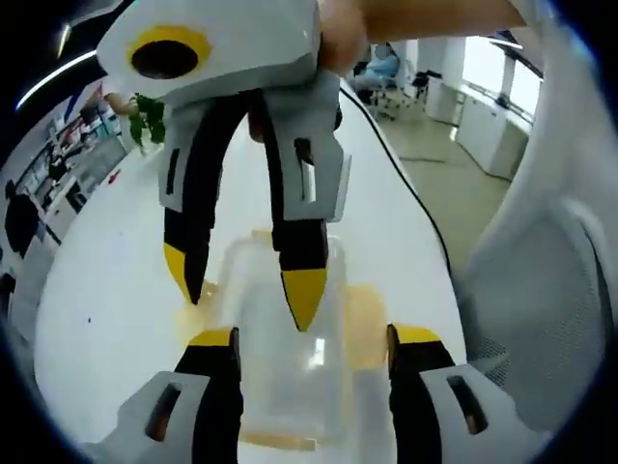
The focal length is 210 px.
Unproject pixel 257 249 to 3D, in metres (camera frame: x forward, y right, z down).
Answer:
(0.262, -0.075, 0.022)

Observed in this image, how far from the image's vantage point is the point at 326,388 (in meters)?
0.15

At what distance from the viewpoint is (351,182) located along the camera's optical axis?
0.34 metres

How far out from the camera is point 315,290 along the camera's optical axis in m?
0.10

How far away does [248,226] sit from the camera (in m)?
0.29

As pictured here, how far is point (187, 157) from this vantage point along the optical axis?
87 millimetres

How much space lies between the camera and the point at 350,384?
155mm

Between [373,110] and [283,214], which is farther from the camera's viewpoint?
[373,110]

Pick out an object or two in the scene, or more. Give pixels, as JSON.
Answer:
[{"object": "clear food container", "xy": [285, 348]}, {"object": "white tabletop", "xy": [115, 290]}]

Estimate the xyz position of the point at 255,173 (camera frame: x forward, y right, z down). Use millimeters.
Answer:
(379, -115, -116)

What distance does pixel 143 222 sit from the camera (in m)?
0.32

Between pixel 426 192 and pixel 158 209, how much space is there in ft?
5.93

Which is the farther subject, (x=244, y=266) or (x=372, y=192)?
(x=372, y=192)

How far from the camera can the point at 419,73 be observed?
242.8 cm

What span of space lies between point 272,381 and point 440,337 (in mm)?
183

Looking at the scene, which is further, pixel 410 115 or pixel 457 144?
pixel 410 115

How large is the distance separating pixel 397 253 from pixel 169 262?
0.24 metres

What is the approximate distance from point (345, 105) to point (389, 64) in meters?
2.15
